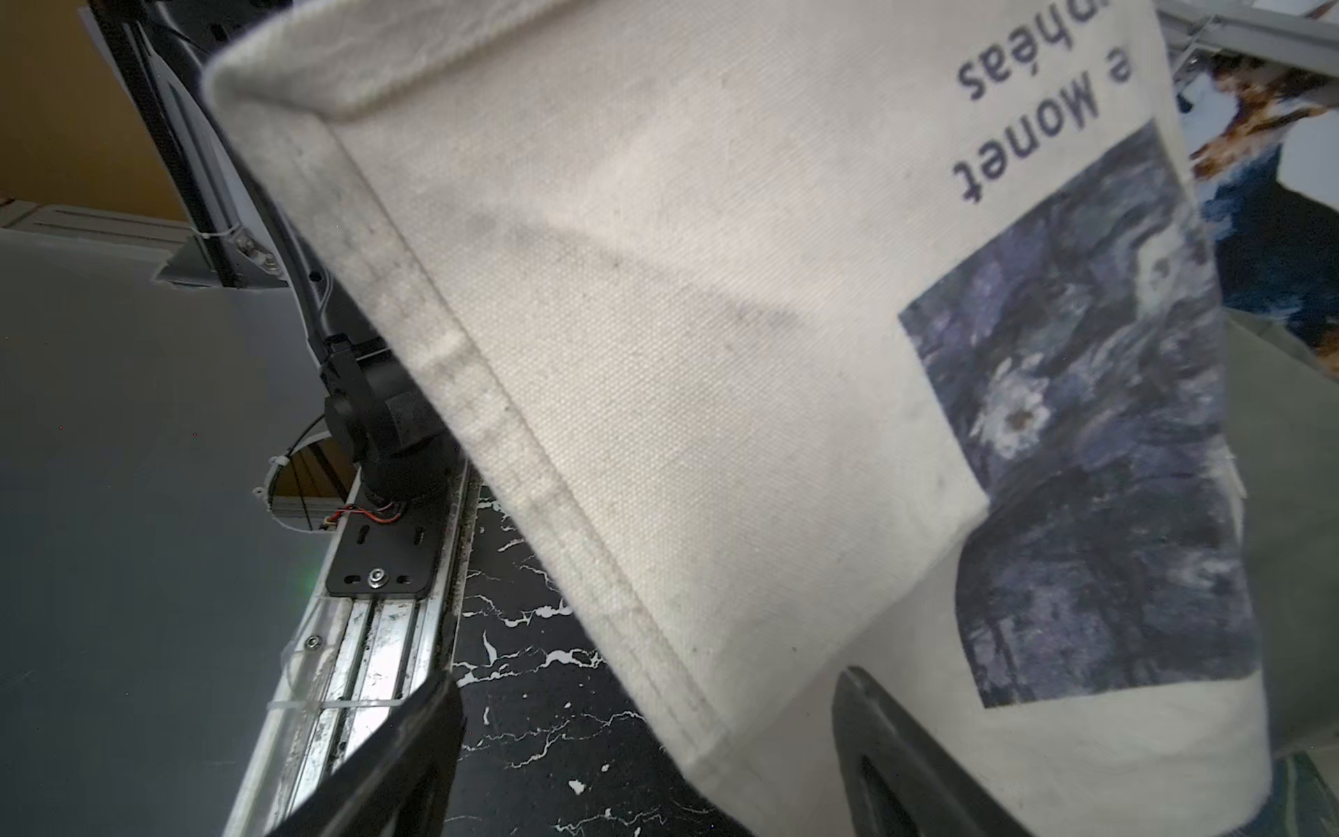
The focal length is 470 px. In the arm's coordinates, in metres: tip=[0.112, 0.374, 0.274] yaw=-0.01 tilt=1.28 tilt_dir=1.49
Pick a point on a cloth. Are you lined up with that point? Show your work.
Cloth: at (778, 274)
Going straight down, the gripper lands at: (647, 702)
Error right in the image ~ 0.020 m
Error up in the image ~ 0.074 m
Image right, in the arm's axes = (cos(yaw), sin(yaw)) = (cos(-0.01), sin(-0.01)) = (1.000, -0.010)
Image up, in the arm's axes = (-sin(yaw), cos(yaw)) = (0.010, 1.000)
Move = error right * image right + error up * image up = 0.020 * (1.000, -0.010) + 0.074 * (0.010, 1.000) = (0.021, 0.074) m
Target = tip + move = (0.112, 0.374) + (0.021, 0.074) = (0.133, 0.448) m
Distance to move = sqrt(0.021**2 + 0.074**2) = 0.077 m
Lined up (within 0.02 m)? 0.077 >= 0.02, so no
